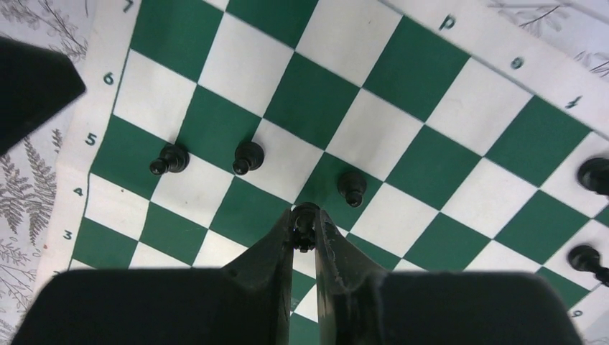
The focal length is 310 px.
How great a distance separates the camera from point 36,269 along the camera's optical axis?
21.3 cm

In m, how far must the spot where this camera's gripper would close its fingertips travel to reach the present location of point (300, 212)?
0.009

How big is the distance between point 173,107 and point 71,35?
60mm

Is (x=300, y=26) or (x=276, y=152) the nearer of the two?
(x=300, y=26)

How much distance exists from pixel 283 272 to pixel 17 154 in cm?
19.9

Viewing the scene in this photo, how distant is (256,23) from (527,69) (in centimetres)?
12.9

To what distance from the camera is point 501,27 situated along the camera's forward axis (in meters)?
0.139

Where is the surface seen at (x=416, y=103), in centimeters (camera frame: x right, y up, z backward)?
(5.4, 3.6, -15.4)

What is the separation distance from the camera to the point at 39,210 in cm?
19.5

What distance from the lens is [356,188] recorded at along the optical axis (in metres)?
0.160

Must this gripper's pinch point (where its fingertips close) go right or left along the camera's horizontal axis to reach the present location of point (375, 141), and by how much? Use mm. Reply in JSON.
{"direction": "right", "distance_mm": 37}

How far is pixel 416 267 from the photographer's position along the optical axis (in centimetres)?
18.9

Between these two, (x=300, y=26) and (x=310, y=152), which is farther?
(x=310, y=152)

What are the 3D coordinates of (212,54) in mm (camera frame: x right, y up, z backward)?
(-47, 59, -152)

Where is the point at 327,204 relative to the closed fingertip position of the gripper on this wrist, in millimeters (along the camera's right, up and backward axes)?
(12, 2, -28)

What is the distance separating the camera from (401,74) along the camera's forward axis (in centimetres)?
14.9

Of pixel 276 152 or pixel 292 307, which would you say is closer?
pixel 276 152

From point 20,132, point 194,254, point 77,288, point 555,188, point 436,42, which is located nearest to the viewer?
point 77,288

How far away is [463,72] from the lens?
0.147m

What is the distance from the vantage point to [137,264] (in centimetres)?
20.4

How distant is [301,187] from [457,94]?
9.3 centimetres

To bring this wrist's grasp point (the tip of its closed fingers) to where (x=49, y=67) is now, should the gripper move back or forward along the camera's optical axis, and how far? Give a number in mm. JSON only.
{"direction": "back", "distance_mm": 69}

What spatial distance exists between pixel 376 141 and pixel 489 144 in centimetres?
5.8

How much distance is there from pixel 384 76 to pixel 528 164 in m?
0.090

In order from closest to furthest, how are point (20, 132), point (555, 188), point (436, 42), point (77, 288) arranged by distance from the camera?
point (77, 288) → point (20, 132) → point (436, 42) → point (555, 188)

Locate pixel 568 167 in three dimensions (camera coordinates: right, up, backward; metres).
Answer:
(0.136, 0.004, -0.160)

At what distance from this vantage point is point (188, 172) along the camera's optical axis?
0.176 m
